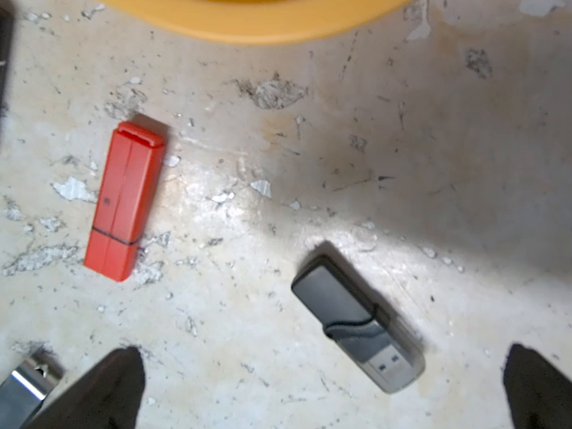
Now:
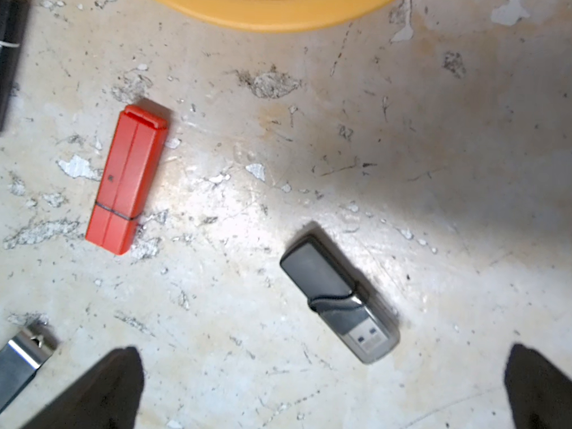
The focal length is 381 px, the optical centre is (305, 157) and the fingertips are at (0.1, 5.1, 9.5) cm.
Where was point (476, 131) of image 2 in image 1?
[506, 136]
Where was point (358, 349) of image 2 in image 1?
[379, 378]
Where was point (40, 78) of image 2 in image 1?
[29, 96]
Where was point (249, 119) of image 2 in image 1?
[252, 132]
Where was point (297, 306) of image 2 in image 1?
[312, 331]
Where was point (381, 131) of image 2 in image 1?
[398, 140]
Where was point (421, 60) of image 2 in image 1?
[441, 60]
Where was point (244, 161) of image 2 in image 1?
[248, 178]
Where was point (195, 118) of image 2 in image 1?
[194, 133]
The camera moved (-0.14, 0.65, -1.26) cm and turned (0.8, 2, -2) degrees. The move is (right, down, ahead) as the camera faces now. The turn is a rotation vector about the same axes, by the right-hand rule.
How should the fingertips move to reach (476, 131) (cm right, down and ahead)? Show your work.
In image 1: (506, 136)
Lens distortion: small
Without the rotation = (506, 136) rotated by (-0.8, -2, 2) degrees = (490, 148)
Parallax in y = 148 − 131 = 17 px
Pixels from centre = 148 − 157 = -9 px
Depth = (focal length × move down − pixels from centre × move ahead) / parallax = (381 × 0.65 − (-9) × (-1.26)) / 17 = (247.65 − 11.34) / 17 = 236.31 / 17 = 13.9 cm
Right of the camera = (x − centre x) × depth / focal length = (476 − 305) × 13.9 / 381 = 6.2 cm
Down from the camera = (y − centre y) × depth / focal length = (131 − 157) × 13.9 / 381 = -0.9 cm
Offset = (right, down, depth) − fingertips = (6.2, -0.9, 13.9) − (0.1, 5.1, 9.5) = (6.1, -6.0, 4.4) cm
Between the fingers? no
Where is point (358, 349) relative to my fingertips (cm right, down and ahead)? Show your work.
In image 1: (379, 378)
Lens distortion: small
Without the rotation = (379, 378) rotated by (-0.8, -2, 2) degrees = (358, 386)
Parallax in y = 386 − 349 = 37 px
Pixels from centre = 386 − 157 = 229 px
Depth = (focal length × move down − pixels from centre × move ahead) / parallax = (381 × 0.65 − 229 × (-1.26)) / 37 = (247.65 − (-288.54)) / 37 = 536.19 / 37 = 14.5 cm
Right of the camera ≈ 2.0 cm
Down from the camera ≈ 6.8 cm
Offset = (right, down, depth) − fingertips = (2.0, 6.8, 14.5) − (0.1, 5.1, 9.5) = (1.9, 1.7, 5.0) cm
Between the fingers? no
